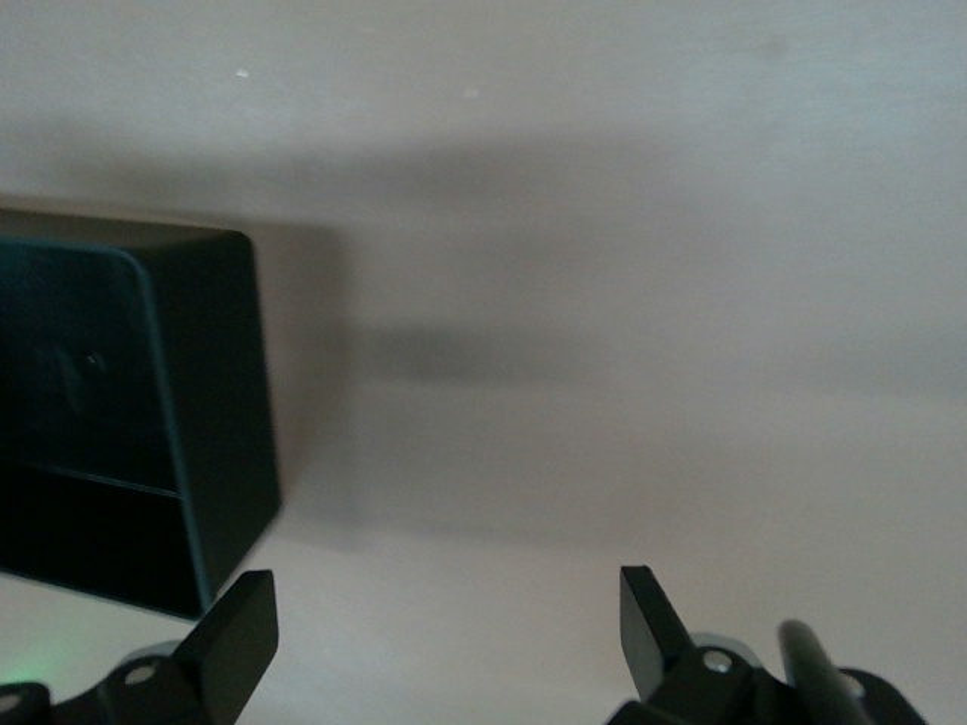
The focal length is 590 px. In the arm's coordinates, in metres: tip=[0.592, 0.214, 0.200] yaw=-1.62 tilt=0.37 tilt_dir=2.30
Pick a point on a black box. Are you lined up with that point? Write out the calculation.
Black box: pixel (139, 487)
Spot straight below the gripper: (556, 343)
Offset right in the image ~ -0.312 m
Offset up in the image ~ -0.130 m
Image right, in the arm's axes = (cos(yaw), sin(yaw)) = (cos(-1.62), sin(-1.62)) = (-0.049, -0.999)
Image up, in the arm's axes = (-sin(yaw), cos(yaw)) = (0.999, -0.049)
Move = offset right * image right + offset up * image up = -0.312 * (-0.049, -0.999) + (-0.130) * (0.999, -0.049) = (-0.115, 0.318) m
Goal = tip + move = (0.592, 0.214) + (-0.115, 0.318) = (0.477, 0.532) m
Distance to move = sqrt((-0.115)**2 + 0.318**2) = 0.338 m
Lined up (within 0.02 m)? 0.338 >= 0.02, so no
